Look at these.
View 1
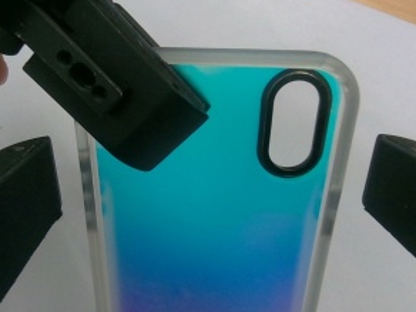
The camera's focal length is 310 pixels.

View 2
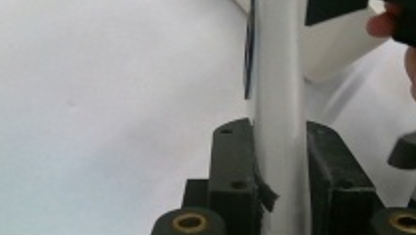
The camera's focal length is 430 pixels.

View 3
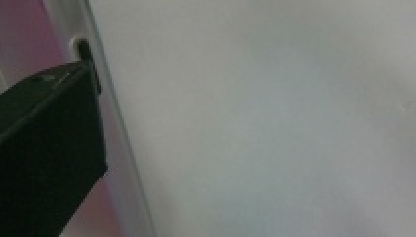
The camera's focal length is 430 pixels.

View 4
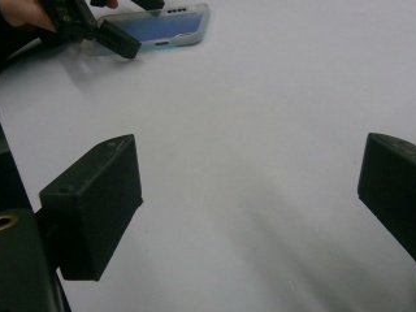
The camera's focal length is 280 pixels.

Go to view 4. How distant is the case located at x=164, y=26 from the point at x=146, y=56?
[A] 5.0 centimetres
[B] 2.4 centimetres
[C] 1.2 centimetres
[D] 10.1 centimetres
A
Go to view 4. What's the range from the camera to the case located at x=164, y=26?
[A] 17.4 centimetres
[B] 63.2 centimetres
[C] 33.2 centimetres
C
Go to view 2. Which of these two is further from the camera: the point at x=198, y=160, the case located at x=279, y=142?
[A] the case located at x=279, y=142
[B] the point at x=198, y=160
B
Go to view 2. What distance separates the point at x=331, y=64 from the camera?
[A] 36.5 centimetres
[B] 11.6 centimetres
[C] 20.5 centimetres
A
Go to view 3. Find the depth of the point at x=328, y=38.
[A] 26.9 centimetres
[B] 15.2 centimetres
A
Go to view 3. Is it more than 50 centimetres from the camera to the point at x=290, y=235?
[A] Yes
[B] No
B
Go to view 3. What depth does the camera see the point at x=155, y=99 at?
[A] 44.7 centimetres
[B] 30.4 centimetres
B
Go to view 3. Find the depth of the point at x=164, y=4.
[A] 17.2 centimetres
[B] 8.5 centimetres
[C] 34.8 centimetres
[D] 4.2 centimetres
C
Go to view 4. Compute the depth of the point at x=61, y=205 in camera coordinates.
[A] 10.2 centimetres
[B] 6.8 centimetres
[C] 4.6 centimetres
B
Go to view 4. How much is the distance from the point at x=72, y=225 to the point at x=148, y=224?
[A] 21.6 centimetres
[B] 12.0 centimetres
B
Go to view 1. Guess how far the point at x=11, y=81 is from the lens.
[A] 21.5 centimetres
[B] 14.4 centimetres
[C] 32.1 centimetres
C
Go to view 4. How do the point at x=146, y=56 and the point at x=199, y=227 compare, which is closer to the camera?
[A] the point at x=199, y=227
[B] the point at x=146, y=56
A
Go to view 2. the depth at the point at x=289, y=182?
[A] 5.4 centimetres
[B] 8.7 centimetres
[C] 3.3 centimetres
B
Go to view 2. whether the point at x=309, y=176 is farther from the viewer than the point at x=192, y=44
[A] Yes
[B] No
B
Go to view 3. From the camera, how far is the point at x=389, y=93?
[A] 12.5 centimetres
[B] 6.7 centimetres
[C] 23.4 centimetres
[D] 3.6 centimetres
C
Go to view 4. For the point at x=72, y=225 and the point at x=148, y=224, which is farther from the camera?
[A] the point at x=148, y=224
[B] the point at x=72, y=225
A
